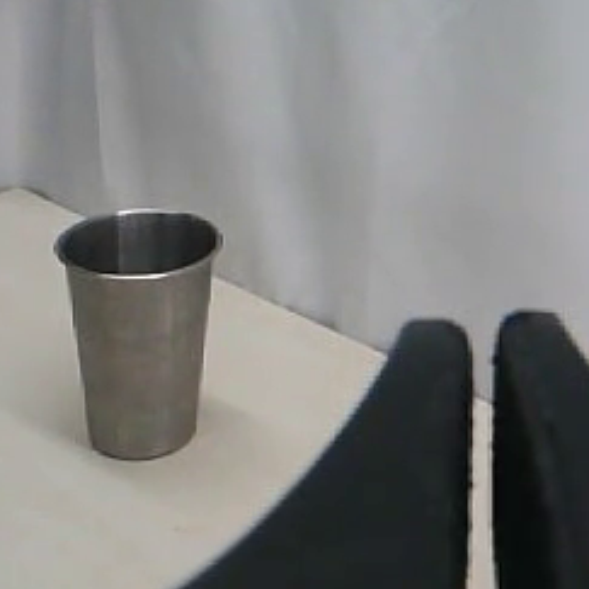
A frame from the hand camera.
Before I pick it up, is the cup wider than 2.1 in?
Yep.
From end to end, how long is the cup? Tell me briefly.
It's about 5.5 in long.
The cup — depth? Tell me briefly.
Maybe 27.7 in.
